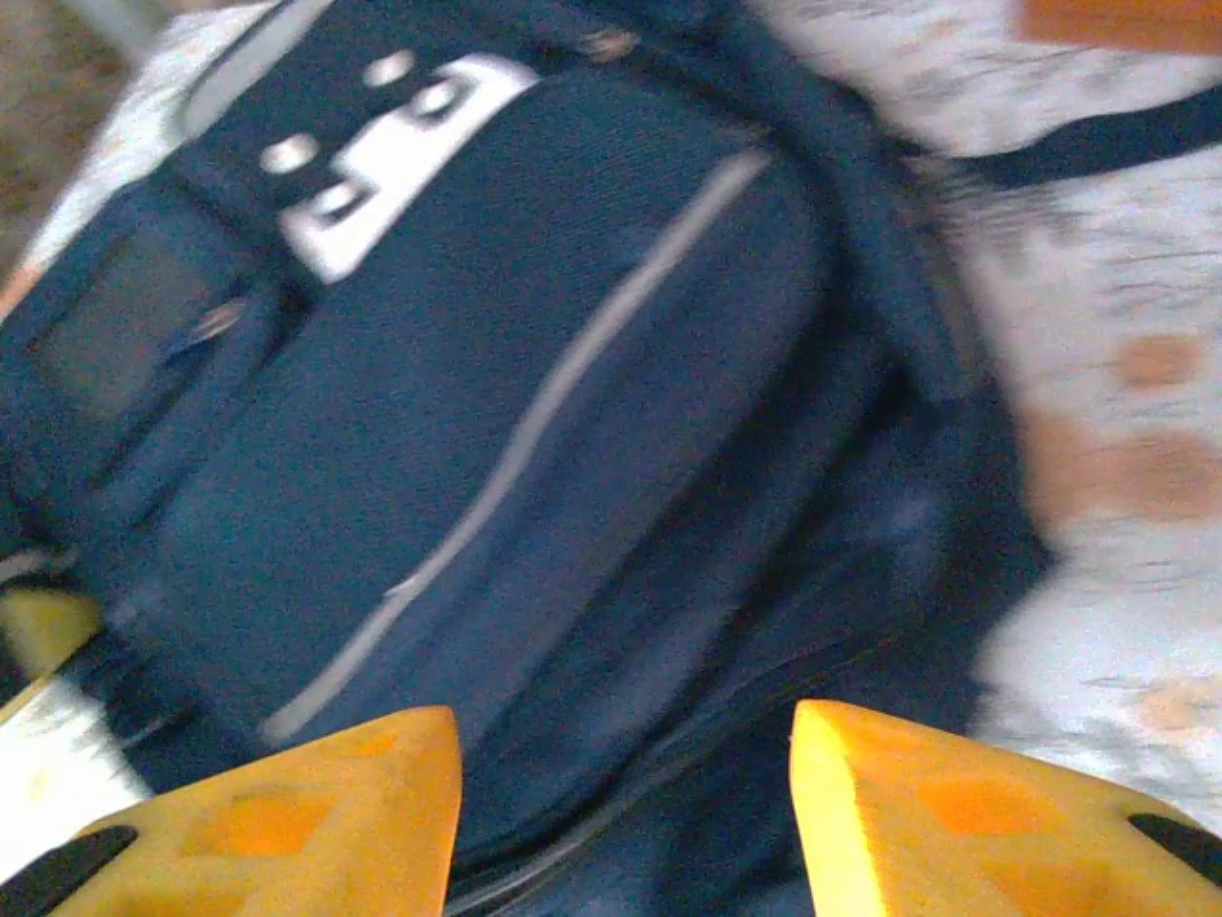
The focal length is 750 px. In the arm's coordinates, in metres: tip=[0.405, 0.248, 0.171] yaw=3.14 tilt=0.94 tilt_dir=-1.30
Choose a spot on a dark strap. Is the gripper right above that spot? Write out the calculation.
Dark strap: at (1100, 144)
Going straight down, the gripper lands at: (760, 775)
Error right in the picture ~ 0.135 m
Error up in the picture ~ 0.208 m
Picture right, in the arm's axes = (cos(yaw), sin(yaw)) = (cos(3.14), sin(3.14)) = (-1.000, 0.002)
Picture up, in the arm's axes = (-sin(yaw), cos(yaw)) = (-0.002, -1.000)
Move = error right * picture right + error up * picture up = 0.135 * (-1.000, 0.002) + 0.208 * (-0.002, -1.000) = (-0.135, -0.208) m
New position = tip + move = (0.405, 0.248) + (-0.135, -0.208) = (0.270, 0.040) m
Distance to move = sqrt((-0.135)**2 + (-0.208)**2) = 0.248 m
Lined up (within 0.02 m)? 0.248 >= 0.02, so no
